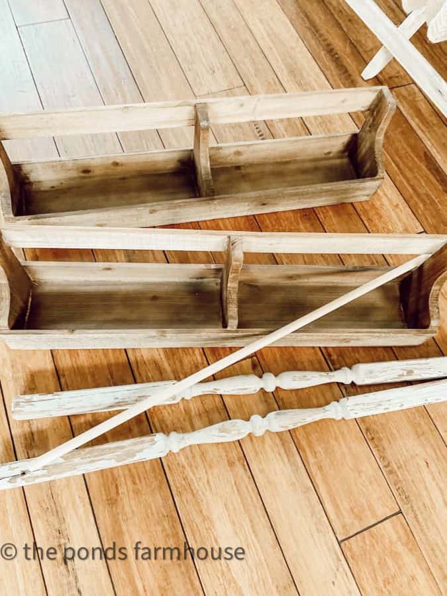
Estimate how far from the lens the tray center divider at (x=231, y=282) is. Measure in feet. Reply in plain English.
Its depth is about 4.1 feet.

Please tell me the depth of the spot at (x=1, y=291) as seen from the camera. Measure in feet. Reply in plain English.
I'd estimate 4.0 feet.

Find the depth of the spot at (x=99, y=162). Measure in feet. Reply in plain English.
Roughly 4.7 feet from the viewpoint.

